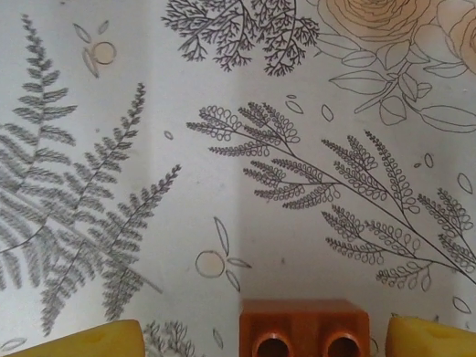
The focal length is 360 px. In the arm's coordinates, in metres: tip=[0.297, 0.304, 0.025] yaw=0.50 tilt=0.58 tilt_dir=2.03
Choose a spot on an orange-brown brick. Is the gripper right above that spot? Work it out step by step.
Orange-brown brick: pixel (304, 356)
Where the gripper would land: (265, 336)
Offset right in the picture ≈ 0.008 m
Offset up in the picture ≈ -0.003 m
Picture right, in the arm's axes = (cos(yaw), sin(yaw)) = (cos(0.50), sin(0.50)) = (0.878, 0.479)
Picture up, in the arm's axes = (-sin(yaw), cos(yaw)) = (-0.479, 0.878)
Move = offset right × picture right + offset up × picture up = 0.008 × (0.878, 0.479) + (-0.003) × (-0.479, 0.878) = (0.008, 0.001) m
Goal = tip + move = (0.297, 0.304) + (0.008, 0.001) = (0.305, 0.305) m
Length of the move = √(0.008² + 0.001²) = 0.008 m
Lined up (within 0.02 m)? 0.008 < 0.02, so yes
